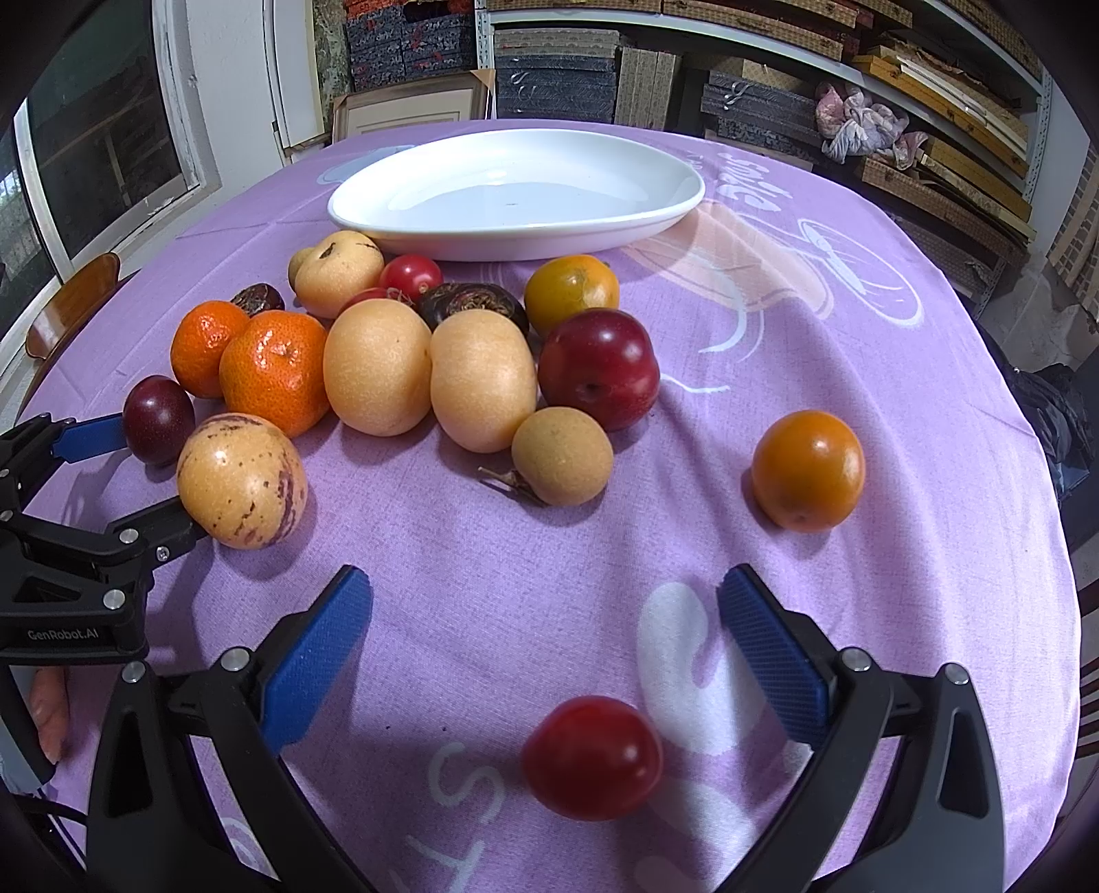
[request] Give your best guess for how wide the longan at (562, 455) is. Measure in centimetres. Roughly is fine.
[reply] about 3 centimetres
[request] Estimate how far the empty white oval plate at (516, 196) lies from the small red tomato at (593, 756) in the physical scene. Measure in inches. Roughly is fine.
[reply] about 12 inches
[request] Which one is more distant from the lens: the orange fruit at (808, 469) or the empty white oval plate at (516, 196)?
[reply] the empty white oval plate
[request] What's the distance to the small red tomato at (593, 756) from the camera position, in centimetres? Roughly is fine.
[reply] about 7 centimetres
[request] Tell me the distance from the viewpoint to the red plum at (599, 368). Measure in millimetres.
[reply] about 122 millimetres
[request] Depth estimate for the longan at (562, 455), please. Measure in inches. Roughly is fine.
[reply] about 4 inches
